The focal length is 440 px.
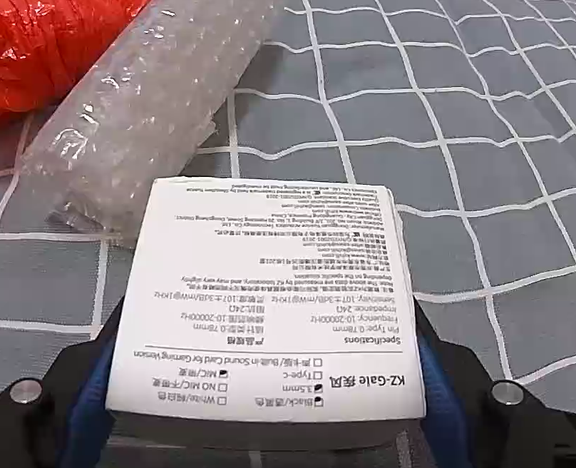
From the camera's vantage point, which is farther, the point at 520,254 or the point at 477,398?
the point at 520,254

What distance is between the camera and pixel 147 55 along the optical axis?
0.127 metres

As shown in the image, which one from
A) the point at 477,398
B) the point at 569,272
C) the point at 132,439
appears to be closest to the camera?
the point at 477,398

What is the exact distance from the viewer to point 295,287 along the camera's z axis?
0.105m

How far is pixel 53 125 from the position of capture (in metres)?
0.116

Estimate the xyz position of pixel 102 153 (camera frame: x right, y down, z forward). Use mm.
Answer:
(-52, -22, 114)

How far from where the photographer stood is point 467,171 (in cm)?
18.5

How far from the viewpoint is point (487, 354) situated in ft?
0.459

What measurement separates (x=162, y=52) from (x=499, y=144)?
0.162m

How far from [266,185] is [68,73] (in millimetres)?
119

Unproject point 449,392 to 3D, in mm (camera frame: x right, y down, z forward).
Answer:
(32, 32, 80)

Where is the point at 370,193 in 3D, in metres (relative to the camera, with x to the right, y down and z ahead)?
(0.024, -0.012, 0.127)

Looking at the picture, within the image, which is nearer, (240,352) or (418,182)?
(240,352)

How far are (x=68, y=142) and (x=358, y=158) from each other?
0.117 m

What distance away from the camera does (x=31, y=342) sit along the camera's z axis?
12.5 centimetres

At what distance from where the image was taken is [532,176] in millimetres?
187

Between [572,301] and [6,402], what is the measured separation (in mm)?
189

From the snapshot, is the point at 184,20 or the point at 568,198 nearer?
the point at 184,20

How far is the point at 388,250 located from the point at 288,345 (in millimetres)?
39

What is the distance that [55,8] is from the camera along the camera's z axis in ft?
0.507

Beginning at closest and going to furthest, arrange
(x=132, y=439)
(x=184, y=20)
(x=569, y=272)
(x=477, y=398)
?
(x=477, y=398) → (x=132, y=439) → (x=184, y=20) → (x=569, y=272)

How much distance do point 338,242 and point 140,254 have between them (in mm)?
50

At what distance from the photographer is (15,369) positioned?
0.118 metres
